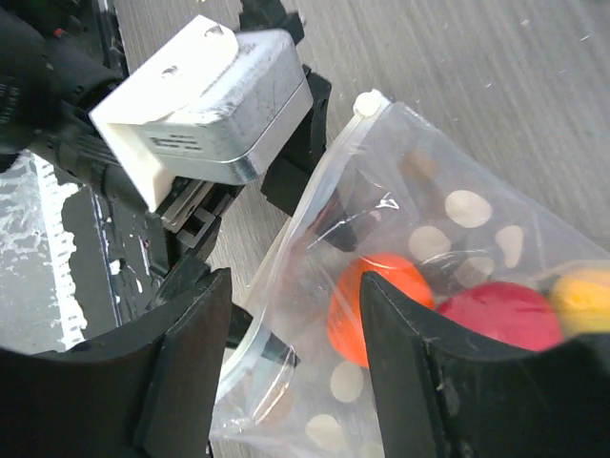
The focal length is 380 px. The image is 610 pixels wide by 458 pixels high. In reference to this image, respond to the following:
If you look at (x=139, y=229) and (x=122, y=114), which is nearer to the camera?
(x=122, y=114)

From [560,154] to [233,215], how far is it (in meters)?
0.260

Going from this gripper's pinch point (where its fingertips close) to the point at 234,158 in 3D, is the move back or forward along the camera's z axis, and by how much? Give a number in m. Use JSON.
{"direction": "back", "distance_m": 0.021}

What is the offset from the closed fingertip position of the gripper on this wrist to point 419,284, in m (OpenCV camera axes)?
(0.080, 0.015, 0.093)

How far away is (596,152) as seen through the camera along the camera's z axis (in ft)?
0.858

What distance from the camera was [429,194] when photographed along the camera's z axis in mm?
288

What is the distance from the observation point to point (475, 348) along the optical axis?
0.233 ft

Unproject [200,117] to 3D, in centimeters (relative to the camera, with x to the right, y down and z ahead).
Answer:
(-3.2, -3.7, 11.9)

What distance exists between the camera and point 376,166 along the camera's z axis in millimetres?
290

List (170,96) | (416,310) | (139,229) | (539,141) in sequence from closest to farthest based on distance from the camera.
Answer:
(416,310) < (170,96) < (539,141) < (139,229)

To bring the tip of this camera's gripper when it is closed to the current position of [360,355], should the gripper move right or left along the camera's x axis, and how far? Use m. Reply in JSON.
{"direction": "right", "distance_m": 0.041}

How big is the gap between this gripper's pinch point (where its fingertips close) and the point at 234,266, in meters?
0.187

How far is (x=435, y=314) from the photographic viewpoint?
0.097 m

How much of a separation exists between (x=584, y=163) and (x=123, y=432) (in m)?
0.317

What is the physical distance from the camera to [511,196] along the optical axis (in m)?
0.273

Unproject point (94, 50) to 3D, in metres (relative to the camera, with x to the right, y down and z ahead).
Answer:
(-0.214, -0.191, 0.387)

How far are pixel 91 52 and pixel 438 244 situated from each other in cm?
39.3

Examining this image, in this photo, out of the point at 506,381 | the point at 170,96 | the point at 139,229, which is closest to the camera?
the point at 506,381

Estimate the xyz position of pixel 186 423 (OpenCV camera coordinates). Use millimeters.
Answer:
(-28, 46, 91)

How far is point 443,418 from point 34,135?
189mm

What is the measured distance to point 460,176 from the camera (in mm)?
284

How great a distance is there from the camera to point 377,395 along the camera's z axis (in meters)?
0.116

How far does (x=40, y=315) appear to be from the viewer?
14.92 inches

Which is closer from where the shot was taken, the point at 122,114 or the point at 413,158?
the point at 122,114

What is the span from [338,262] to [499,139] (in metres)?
0.154

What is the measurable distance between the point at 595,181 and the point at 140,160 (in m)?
0.292

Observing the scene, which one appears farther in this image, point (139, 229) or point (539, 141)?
point (139, 229)
